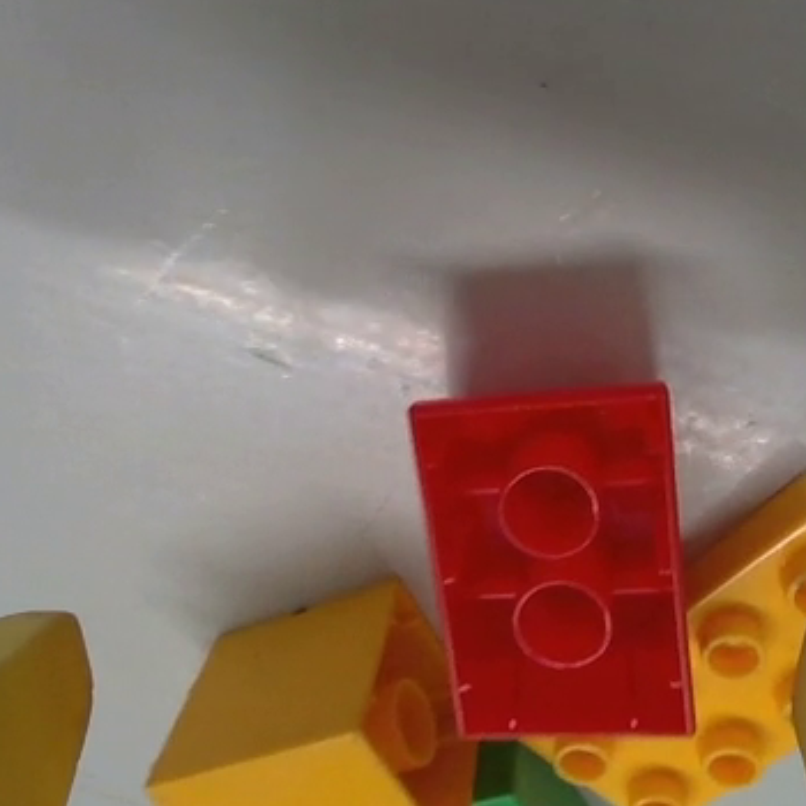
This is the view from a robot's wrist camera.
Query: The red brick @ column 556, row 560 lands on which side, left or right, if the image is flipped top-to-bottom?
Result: right
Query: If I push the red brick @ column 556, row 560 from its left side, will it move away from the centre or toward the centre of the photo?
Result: away from the centre
